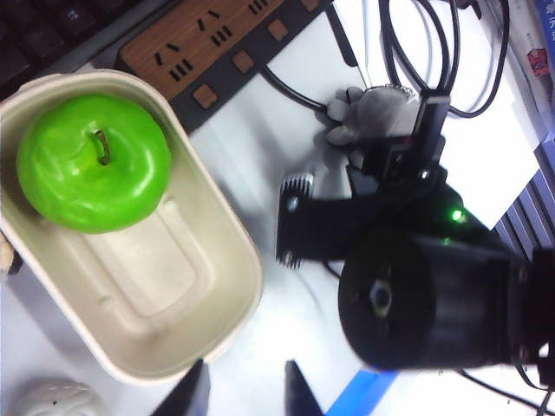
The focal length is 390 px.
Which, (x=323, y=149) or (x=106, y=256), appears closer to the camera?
(x=106, y=256)

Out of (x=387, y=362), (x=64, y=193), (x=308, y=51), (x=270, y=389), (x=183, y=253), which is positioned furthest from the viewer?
(x=308, y=51)

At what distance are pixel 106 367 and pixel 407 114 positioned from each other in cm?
27.7

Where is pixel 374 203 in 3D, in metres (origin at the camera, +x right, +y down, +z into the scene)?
(0.057, -0.004, 0.252)

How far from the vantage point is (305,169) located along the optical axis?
1.177 feet

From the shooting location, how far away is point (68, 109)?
203 millimetres

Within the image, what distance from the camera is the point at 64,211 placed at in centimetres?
20.7

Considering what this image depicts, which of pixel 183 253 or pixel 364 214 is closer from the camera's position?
pixel 364 214

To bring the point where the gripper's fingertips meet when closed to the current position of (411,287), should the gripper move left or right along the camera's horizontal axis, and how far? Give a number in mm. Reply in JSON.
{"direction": "right", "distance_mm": 61}

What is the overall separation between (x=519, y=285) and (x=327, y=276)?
21.1cm

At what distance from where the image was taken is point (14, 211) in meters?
0.22

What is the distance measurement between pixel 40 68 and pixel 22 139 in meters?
0.05

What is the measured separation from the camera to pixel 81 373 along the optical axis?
0.849 ft

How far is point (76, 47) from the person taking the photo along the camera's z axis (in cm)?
24.0

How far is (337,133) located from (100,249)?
21.9 centimetres

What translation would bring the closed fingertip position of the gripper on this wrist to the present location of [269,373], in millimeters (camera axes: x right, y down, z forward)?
(-4, 98, 232)

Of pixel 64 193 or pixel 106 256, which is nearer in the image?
pixel 64 193

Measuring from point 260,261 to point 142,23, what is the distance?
0.18 metres

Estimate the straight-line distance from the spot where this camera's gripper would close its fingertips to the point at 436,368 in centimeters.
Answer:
9.7

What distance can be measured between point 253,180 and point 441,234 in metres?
0.16

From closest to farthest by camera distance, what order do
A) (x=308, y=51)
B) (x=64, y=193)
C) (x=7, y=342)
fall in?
(x=64, y=193), (x=7, y=342), (x=308, y=51)

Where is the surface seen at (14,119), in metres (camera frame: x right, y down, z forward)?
(-0.146, -0.049, 0.213)

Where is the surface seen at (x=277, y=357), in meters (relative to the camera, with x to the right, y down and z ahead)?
(-0.006, 0.125, 0.332)

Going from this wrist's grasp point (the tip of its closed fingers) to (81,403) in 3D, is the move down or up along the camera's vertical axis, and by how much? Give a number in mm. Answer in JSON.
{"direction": "down", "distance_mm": 71}

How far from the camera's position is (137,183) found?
0.22 meters

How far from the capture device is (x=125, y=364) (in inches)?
9.30

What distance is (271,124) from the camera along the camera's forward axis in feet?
1.13
